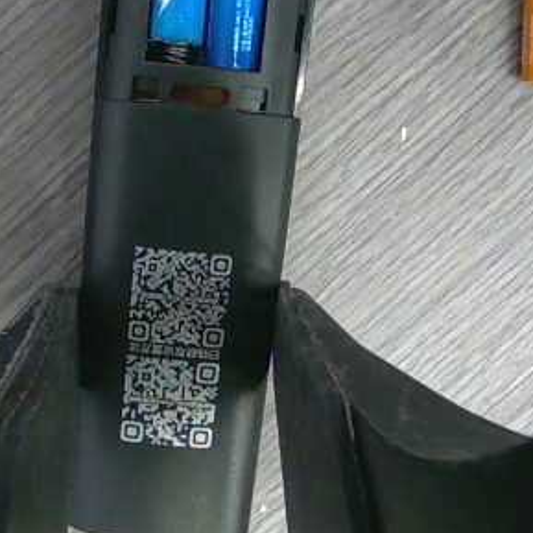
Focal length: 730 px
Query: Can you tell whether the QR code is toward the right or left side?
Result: Left.
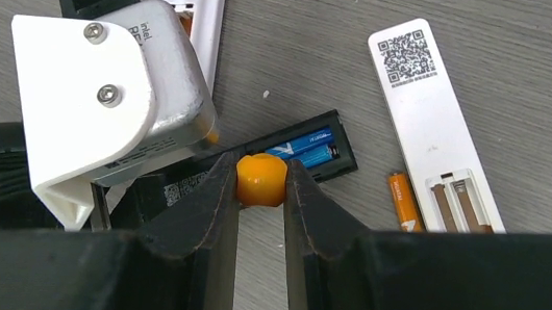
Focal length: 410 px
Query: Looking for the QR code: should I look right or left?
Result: Right.
